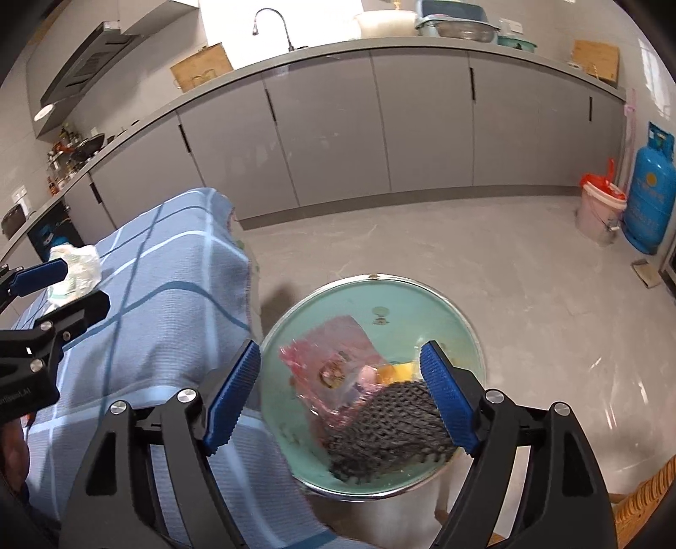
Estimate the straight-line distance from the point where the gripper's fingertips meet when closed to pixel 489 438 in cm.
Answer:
8.8

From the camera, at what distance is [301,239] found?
1.11 m

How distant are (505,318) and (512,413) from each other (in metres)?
0.73

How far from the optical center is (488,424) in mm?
60

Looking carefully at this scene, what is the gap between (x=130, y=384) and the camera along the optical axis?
117mm

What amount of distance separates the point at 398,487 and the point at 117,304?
30.1cm

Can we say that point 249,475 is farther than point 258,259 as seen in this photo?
No

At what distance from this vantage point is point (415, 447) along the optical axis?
180 millimetres

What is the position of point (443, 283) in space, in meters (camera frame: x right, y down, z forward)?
(0.338, 0.018, 0.790)

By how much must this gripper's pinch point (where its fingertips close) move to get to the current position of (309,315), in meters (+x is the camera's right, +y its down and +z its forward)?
(-0.032, 0.004, 0.152)

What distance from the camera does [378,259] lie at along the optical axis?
0.93 metres

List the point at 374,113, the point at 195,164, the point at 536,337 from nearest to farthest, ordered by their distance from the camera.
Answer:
the point at 536,337 → the point at 374,113 → the point at 195,164

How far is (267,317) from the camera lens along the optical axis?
827 mm

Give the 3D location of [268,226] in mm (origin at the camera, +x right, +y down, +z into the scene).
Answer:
(-352, -255, 1258)

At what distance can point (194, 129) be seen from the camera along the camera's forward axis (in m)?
0.88

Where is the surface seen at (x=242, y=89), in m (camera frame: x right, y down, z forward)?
(-0.380, -0.745, 0.783)

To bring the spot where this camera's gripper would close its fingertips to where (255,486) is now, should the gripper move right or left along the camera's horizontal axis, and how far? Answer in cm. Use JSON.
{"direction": "left", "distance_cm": 4.9}

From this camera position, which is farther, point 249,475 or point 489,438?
point 249,475

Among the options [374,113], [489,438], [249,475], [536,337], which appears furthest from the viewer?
[374,113]

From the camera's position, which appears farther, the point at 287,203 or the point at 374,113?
the point at 287,203

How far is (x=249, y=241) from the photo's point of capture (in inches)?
47.38

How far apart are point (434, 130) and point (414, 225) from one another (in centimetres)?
42.1

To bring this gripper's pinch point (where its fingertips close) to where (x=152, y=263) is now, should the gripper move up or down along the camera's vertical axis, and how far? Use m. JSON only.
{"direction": "up", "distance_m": 0.052}

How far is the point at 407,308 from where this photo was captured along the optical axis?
0.28m

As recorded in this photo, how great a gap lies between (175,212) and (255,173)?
801 millimetres

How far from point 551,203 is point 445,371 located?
1481mm

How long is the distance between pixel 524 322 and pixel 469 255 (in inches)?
12.87
